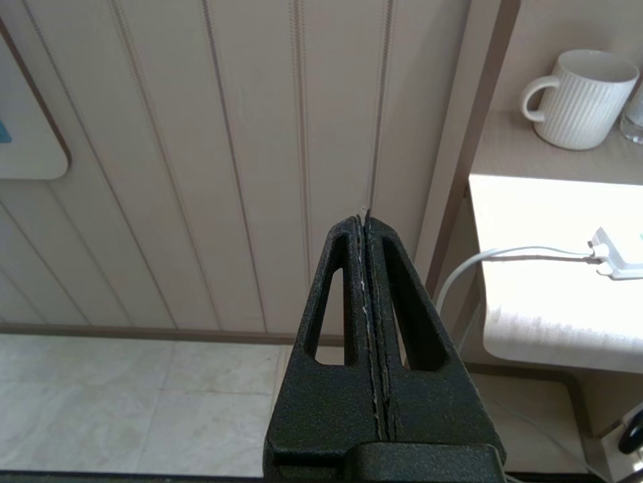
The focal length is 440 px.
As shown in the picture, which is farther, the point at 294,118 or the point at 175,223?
the point at 175,223

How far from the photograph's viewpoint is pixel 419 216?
2.655 ft

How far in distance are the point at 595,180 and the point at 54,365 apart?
1.25 m

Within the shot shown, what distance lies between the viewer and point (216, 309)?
41.95 inches

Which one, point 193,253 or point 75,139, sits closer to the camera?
point 75,139

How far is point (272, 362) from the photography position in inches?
43.72

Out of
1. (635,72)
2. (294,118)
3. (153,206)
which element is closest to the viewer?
(635,72)

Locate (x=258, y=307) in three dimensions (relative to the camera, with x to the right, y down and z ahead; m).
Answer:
(-0.150, 0.160, 1.048)

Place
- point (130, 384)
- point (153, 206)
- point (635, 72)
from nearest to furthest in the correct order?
point (635, 72) < point (153, 206) < point (130, 384)

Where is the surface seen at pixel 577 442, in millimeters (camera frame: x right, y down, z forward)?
(601, 471, 1005)

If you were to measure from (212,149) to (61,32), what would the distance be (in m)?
0.26

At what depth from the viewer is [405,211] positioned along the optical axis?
0.81 m

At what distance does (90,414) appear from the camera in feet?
3.39

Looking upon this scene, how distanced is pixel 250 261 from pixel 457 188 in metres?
0.52

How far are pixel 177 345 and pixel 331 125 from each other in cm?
75.4

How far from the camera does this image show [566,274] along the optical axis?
16.71 inches

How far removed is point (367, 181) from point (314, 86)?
7.60 inches

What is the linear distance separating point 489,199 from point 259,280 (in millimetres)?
598

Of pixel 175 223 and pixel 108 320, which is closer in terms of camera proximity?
pixel 175 223

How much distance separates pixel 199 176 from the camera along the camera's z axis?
0.78 metres

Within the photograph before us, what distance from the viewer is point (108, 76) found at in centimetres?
64.8

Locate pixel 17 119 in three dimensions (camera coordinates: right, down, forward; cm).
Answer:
(-48.7, -19.4, 69.7)

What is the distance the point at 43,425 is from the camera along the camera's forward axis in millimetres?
1027
